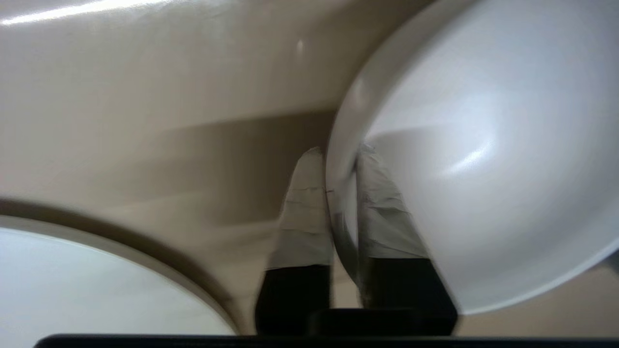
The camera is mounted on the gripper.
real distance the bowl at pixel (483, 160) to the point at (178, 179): 15 centimeters
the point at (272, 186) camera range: 16 centimeters
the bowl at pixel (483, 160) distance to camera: 16 centimeters
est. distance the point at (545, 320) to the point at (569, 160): 18 centimeters
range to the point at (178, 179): 15 centimeters
